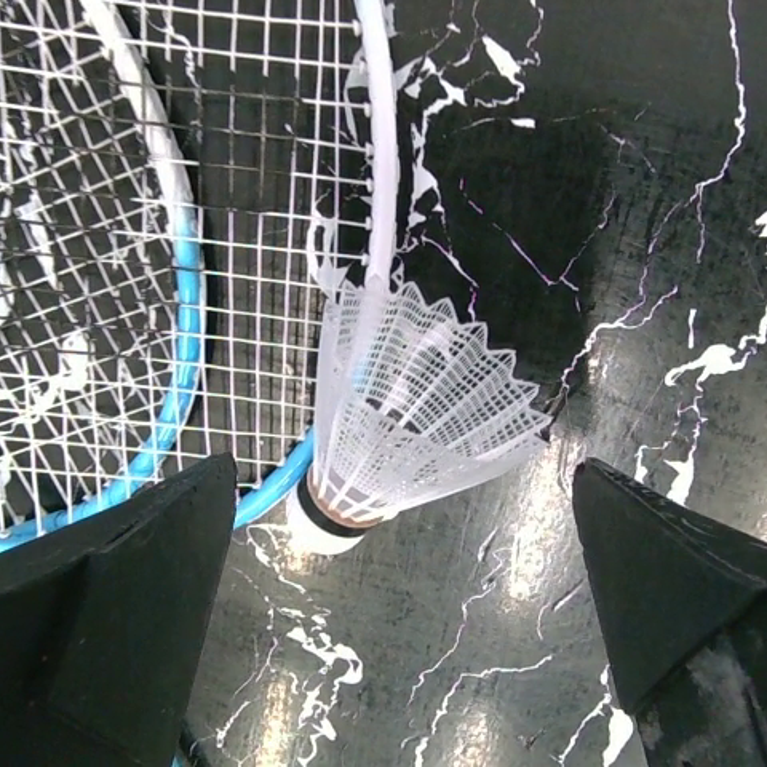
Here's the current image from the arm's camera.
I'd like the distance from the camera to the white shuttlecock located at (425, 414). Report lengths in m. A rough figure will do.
0.19 meters
